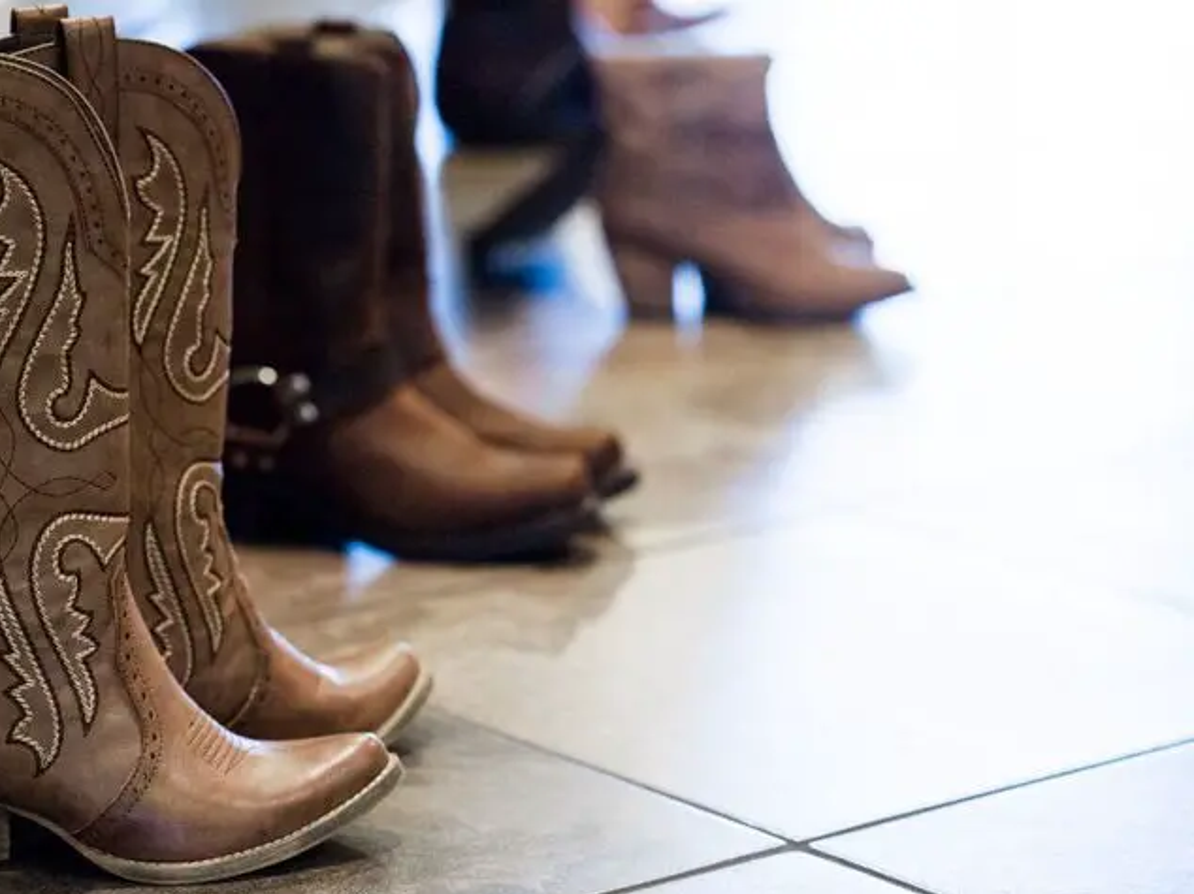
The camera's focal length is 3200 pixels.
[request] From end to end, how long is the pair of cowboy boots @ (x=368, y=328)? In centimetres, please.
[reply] 34.7 centimetres
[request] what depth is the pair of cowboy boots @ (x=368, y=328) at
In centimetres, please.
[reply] 198.0 centimetres
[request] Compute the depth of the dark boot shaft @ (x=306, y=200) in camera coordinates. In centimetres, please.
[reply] 195.1 centimetres
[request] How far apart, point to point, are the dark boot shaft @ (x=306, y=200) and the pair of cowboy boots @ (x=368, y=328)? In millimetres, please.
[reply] 90 millimetres
